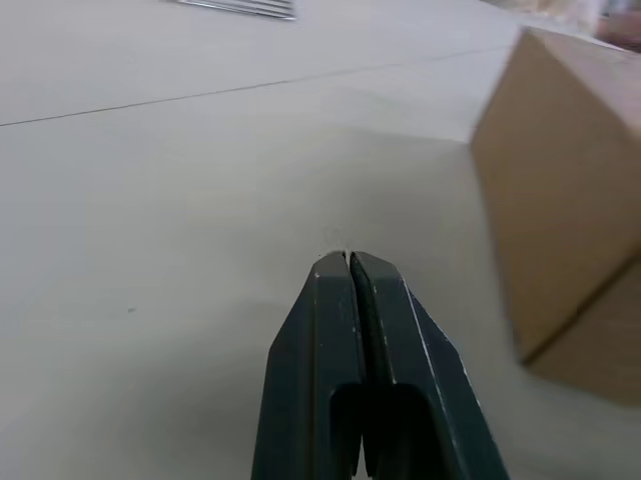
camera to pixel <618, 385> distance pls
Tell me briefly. Roughly 0.102 meters.
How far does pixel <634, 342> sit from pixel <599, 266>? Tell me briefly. Close to 0.022 meters.
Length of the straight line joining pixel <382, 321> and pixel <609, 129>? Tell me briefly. Roughly 0.082 meters.
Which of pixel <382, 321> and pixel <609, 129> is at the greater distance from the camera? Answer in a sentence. It would be pixel <609, 129>.
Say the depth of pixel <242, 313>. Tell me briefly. 0.099 meters.
